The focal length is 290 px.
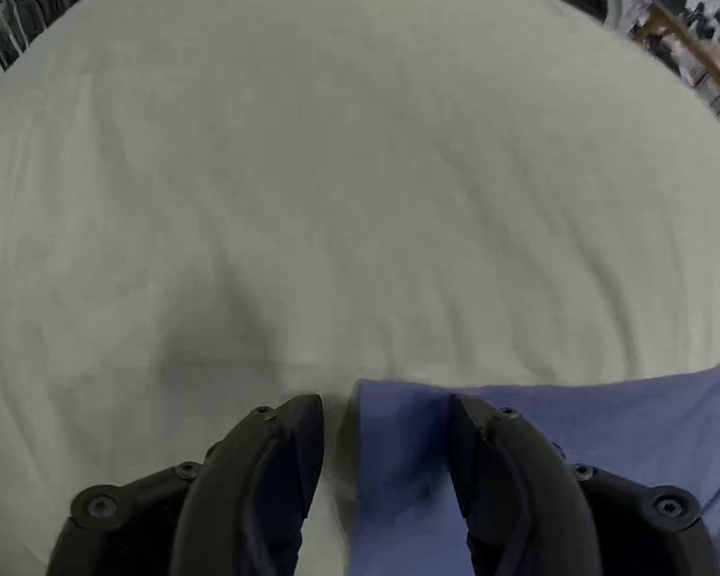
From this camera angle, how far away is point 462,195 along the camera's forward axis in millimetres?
132

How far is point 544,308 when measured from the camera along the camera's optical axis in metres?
0.12

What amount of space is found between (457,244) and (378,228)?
0.118ft

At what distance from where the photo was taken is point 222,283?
0.11 metres

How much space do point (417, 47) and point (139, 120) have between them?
7.74 inches

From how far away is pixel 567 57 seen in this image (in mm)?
185

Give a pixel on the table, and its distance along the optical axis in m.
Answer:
(366,194), 0.128 m

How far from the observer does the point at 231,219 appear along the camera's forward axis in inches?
4.76

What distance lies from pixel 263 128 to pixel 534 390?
18.4 cm

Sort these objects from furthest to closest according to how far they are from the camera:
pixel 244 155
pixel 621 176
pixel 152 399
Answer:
pixel 621 176
pixel 244 155
pixel 152 399

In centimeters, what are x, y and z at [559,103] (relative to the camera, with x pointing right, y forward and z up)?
(15.2, 16.2, 14.1)

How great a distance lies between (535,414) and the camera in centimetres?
10.9

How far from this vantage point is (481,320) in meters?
0.12

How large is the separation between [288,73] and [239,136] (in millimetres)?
58

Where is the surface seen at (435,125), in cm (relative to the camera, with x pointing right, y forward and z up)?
(4.1, 14.3, 8.9)

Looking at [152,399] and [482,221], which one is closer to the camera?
[152,399]

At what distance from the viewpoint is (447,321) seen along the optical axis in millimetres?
119

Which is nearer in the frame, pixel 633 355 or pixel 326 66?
pixel 633 355
